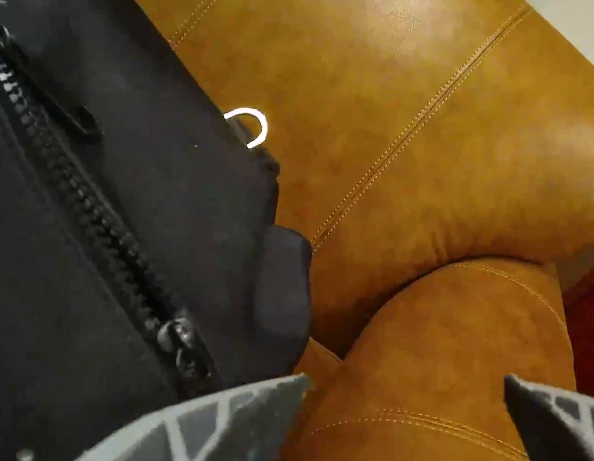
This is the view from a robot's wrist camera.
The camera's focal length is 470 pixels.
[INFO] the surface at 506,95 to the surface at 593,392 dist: 46.0in
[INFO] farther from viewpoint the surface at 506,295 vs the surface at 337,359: the surface at 337,359
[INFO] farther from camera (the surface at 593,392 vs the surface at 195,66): the surface at 593,392
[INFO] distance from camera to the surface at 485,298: 19.1in
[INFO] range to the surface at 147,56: 7.8in
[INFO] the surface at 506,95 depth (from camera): 20.3in
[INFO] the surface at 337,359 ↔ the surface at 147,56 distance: 17.9in
